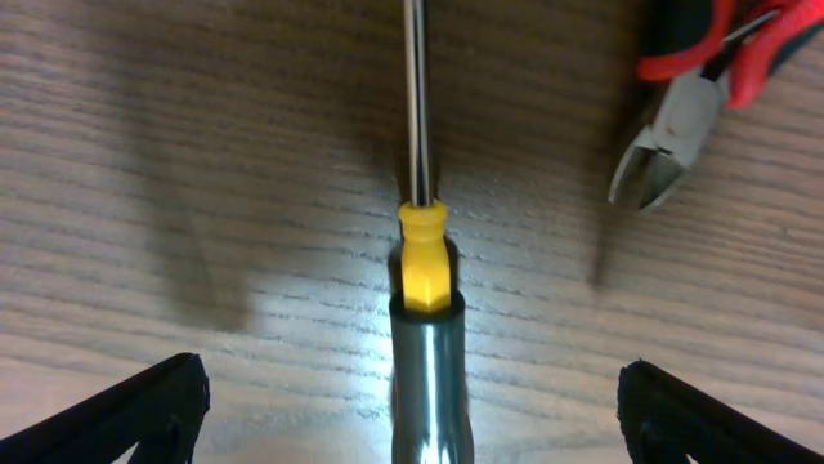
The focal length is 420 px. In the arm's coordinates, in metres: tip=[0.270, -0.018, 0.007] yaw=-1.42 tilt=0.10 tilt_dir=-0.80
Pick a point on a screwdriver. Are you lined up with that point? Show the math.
Screwdriver: at (422, 251)
Going straight down, the gripper lands at: (409, 370)
Error right in the picture ~ 0.003 m
Error up in the picture ~ 0.029 m
Picture right, in the arm's axes = (cos(yaw), sin(yaw)) = (cos(-1.42), sin(-1.42)) = (0.150, -0.989)
Picture up, in the arm's axes = (-sin(yaw), cos(yaw)) = (0.989, 0.150)
Move = error right * picture right + error up * picture up = 0.003 * (0.150, -0.989) + 0.029 * (0.989, 0.150) = (0.029, 0.001) m
Goal = tip + move = (0.270, -0.018) + (0.029, 0.001) = (0.299, -0.017) m
Distance to move = sqrt(0.029**2 + 0.001**2) = 0.029 m
Lined up (within 0.02 m)? 0.029 >= 0.02, so no
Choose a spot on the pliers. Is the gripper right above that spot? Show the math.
Pliers: at (671, 135)
Going straight down, the gripper lands at: (409, 370)
Error right in the picture ~ 0.055 m
Error up in the picture ~ 0.054 m
Picture right, in the arm's axes = (cos(yaw), sin(yaw)) = (cos(-1.42), sin(-1.42)) = (0.150, -0.989)
Picture up, in the arm's axes = (-sin(yaw), cos(yaw)) = (0.989, 0.150)
Move = error right * picture right + error up * picture up = 0.055 * (0.150, -0.989) + 0.054 * (0.989, 0.150) = (0.062, -0.046) m
Goal = tip + move = (0.270, -0.018) + (0.062, -0.046) = (0.332, -0.064) m
Distance to move = sqrt(0.062**2 + (-0.046)**2) = 0.077 m
Lined up (within 0.02 m)? 0.077 >= 0.02, so no
